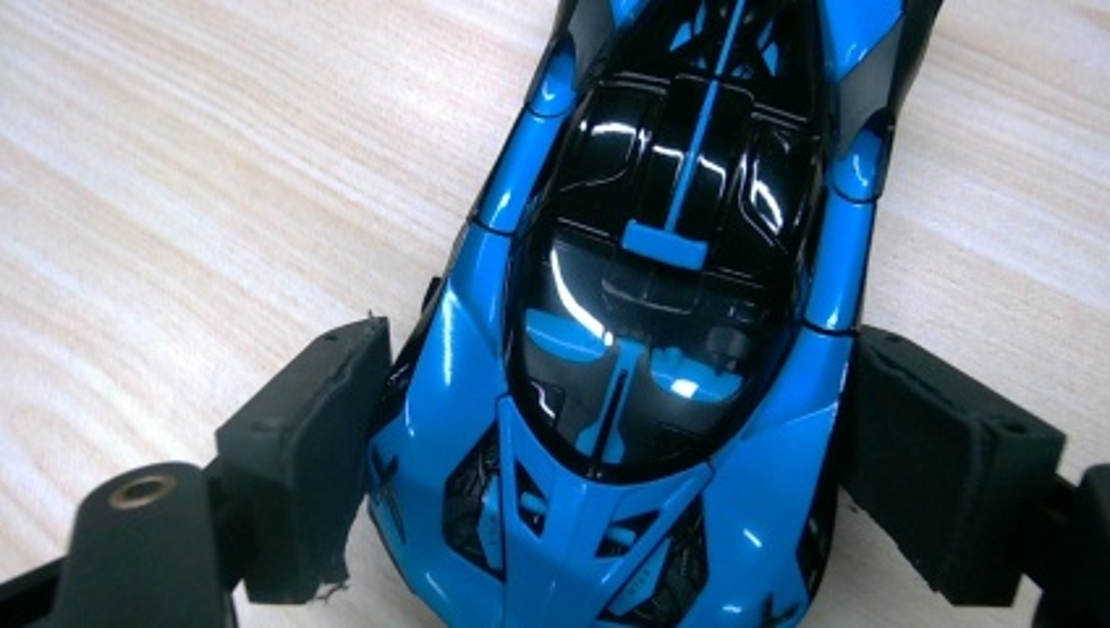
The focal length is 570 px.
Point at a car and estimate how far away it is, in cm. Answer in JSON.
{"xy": [603, 488], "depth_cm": 7.4}
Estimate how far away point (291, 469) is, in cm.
6.1
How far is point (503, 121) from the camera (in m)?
0.13
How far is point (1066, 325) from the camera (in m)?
0.11
